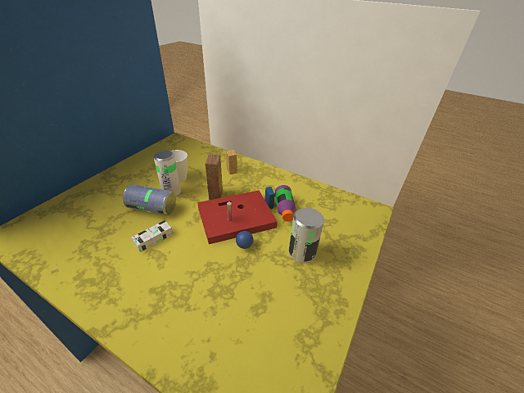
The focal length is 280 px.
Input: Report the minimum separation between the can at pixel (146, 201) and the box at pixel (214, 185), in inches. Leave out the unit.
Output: 4
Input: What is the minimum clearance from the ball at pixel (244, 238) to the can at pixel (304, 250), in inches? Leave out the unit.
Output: 3
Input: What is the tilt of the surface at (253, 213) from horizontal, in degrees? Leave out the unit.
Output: 0
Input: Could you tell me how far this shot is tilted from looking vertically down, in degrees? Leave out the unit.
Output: 51
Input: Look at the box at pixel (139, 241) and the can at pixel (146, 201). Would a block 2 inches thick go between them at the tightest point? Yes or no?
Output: No.
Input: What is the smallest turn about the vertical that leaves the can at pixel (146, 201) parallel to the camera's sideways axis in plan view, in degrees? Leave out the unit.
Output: 13
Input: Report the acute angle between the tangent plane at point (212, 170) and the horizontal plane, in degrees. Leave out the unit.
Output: 90
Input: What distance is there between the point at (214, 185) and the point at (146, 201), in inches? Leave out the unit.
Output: 7
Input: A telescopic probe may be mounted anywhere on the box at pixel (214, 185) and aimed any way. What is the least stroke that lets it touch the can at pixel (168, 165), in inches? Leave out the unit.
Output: 4
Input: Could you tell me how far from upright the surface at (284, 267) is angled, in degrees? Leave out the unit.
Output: 90
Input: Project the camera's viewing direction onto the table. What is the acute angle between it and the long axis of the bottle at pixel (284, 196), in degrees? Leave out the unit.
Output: 6
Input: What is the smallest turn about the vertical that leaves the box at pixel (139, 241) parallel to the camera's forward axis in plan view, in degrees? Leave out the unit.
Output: 44
